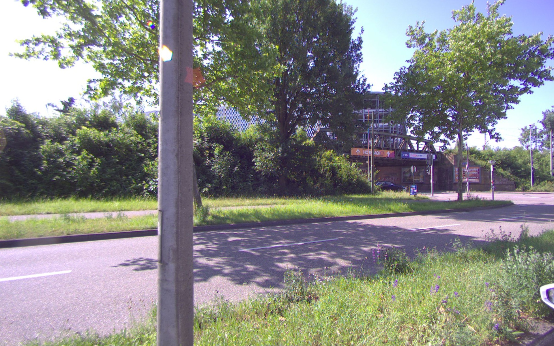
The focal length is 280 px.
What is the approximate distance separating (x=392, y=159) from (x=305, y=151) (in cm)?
3605

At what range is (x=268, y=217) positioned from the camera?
411 inches

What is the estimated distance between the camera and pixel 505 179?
46.1 metres

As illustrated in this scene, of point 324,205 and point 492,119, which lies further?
point 492,119

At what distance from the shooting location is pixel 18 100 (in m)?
20.8

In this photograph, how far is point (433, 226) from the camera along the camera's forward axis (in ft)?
31.6

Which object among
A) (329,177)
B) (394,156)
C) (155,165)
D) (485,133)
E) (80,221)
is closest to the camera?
(155,165)

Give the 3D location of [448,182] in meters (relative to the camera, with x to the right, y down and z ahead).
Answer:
(29.49, 1.19, 49.51)

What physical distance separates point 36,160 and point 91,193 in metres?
3.97

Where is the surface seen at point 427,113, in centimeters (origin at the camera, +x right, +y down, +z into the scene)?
(1184, -478, 2275)

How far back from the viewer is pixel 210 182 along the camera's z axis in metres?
22.2

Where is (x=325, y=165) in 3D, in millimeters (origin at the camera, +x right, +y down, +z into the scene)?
(4619, -904, 28091)

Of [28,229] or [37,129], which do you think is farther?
[37,129]

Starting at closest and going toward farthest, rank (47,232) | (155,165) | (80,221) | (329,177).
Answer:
1. (155,165)
2. (47,232)
3. (80,221)
4. (329,177)

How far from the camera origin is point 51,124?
2101 cm

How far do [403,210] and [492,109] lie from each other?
13242mm

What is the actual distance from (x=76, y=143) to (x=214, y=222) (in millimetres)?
16329

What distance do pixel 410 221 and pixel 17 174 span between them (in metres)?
21.6

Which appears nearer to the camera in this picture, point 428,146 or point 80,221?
point 80,221

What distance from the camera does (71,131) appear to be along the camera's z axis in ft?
70.4

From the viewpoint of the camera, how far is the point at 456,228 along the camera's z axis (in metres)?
9.09

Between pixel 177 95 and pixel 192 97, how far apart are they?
11cm

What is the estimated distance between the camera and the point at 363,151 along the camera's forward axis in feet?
136
